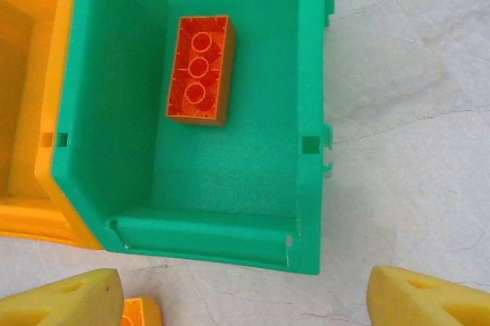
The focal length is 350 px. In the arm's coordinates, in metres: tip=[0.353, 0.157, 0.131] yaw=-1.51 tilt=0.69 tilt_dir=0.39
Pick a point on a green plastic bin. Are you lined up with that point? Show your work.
Green plastic bin: pixel (159, 186)
Going straight down, the gripper lands at: (285, 257)
Gap right in the picture ≈ -0.085 m
Gap up in the picture ≈ 0.040 m
Picture right, in the arm's axes = (cos(yaw), sin(yaw)) = (cos(-1.51), sin(-1.51)) = (0.061, -0.998)
Picture up, in the arm's axes = (-sin(yaw), cos(yaw)) = (0.998, 0.061)
Move = gap right × picture right + gap up × picture up = -0.085 × (0.061, -0.998) + 0.040 × (0.998, 0.061) = (0.035, 0.087) m
New position = tip + move = (0.353, 0.157) + (0.035, 0.087) = (0.388, 0.244) m
Length of the move = √(0.035² + 0.087²) = 0.094 m
Lined up (within 0.02 m)? 0.094 ≥ 0.02, so no
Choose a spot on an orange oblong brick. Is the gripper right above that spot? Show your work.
Orange oblong brick: pixel (199, 89)
Going straight down, the gripper lands at: (285, 257)
Gap right in the picture ≈ -0.051 m
Gap up in the picture ≈ 0.096 m
Picture right, in the arm's axes = (cos(yaw), sin(yaw)) = (cos(-1.51), sin(-1.51)) = (0.061, -0.998)
Picture up, in the arm's axes = (-sin(yaw), cos(yaw)) = (0.998, 0.061)
Move = gap right × picture right + gap up × picture up = -0.051 × (0.061, -0.998) + 0.096 × (0.998, 0.061) = (0.093, 0.057) m
New position = tip + move = (0.353, 0.157) + (0.093, 0.057) = (0.446, 0.214) m
Length of the move = √(0.093² + 0.057²) = 0.109 m
Lined up (within 0.02 m)? 0.109 ≥ 0.02, so no
